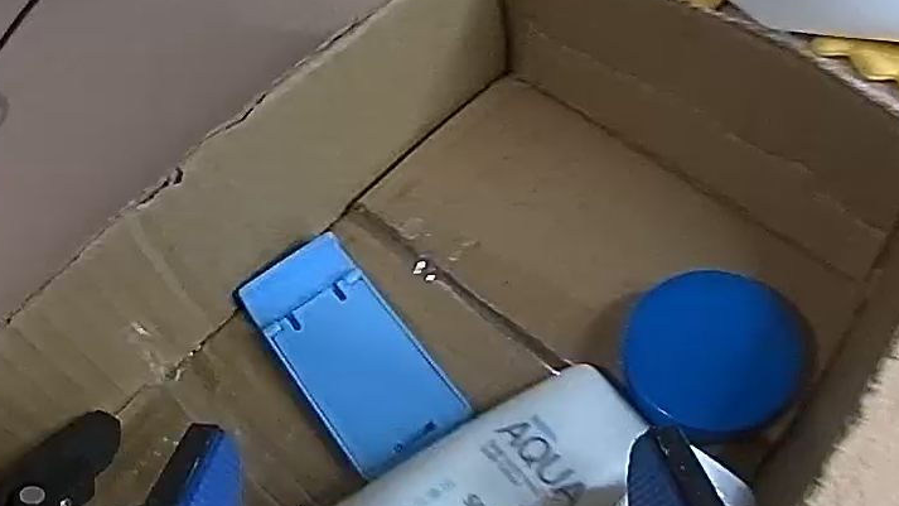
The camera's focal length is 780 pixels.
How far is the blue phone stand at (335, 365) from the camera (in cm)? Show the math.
Actual size ≈ 3.8 cm
Edge pixels: (296, 395), (399, 318)
Size in the image = √((399 − 296)² + (395 − 318)²) = 129 px
Distance from the camera = focal length × actual size / size in the image = 780 × 3.8 / 129 = 23.0 cm
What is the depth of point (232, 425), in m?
0.221
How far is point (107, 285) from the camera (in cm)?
19.9
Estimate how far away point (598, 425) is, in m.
0.190
